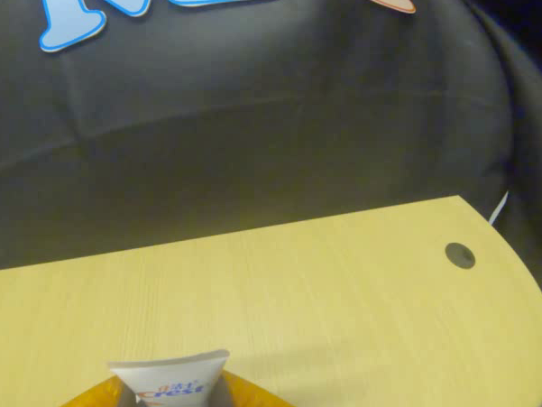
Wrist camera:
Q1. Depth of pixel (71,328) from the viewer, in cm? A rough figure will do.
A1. Around 26 cm.

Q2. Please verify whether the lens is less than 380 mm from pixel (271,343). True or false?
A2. True.

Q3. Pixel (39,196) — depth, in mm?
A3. Around 351 mm.

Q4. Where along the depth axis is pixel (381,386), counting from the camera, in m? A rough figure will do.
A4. Around 0.22 m.

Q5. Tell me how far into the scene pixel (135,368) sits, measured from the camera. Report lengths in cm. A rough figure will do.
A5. Around 8 cm.

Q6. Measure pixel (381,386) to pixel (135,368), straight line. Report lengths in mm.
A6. Around 259 mm.

